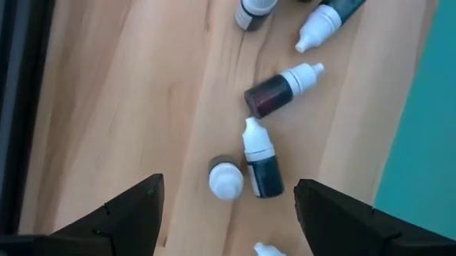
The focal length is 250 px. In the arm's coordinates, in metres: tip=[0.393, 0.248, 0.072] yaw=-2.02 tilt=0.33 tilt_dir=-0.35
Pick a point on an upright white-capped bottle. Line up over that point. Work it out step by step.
Upright white-capped bottle: at (226, 179)
Going straight down, the gripper lands at: (230, 178)
Gap right in the image ≈ -0.002 m
Gap up in the image ≈ 0.000 m
Image right, in the arm's axes = (cos(yaw), sin(yaw)) = (cos(-2.02), sin(-2.02)) = (-0.434, -0.901)
Image up, in the arm's axes = (-sin(yaw), cos(yaw)) = (0.901, -0.434)
Move = gap right · image right + gap up · image up = -0.002 · (-0.434, -0.901) + 0.000 · (0.901, -0.434) = (0.001, 0.002) m
Target = tip + move = (0.393, 0.248) + (0.001, 0.002) = (0.394, 0.250) m
Distance to move = √(0.001² + 0.002²) = 0.002 m
Lined up already (within 0.02 m)? 0.002 < 0.02, so yes
